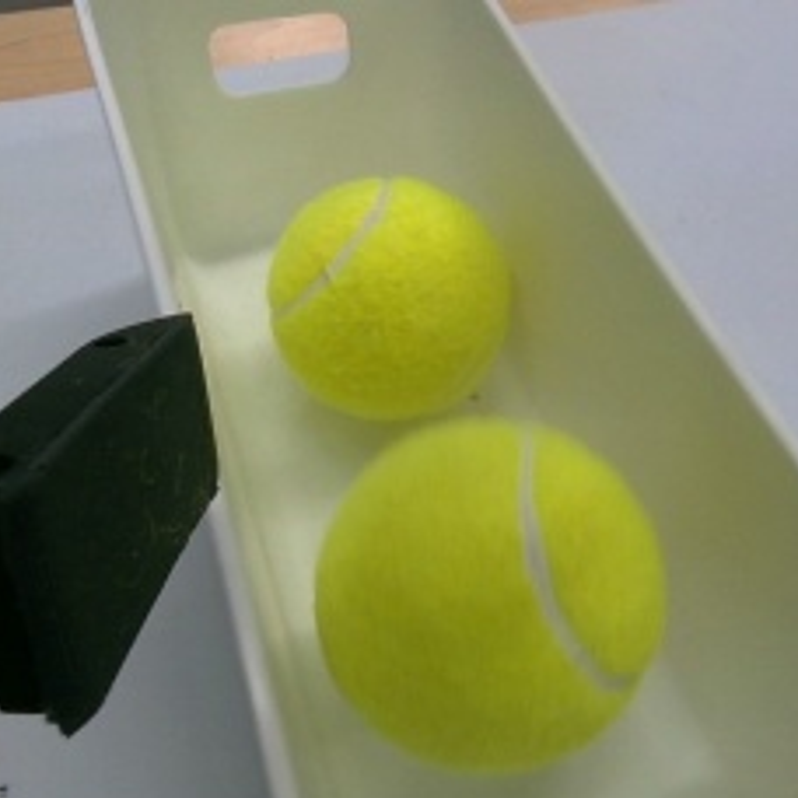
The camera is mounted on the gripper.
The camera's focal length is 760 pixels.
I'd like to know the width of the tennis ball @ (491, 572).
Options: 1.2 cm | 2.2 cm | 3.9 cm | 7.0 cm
7.0 cm
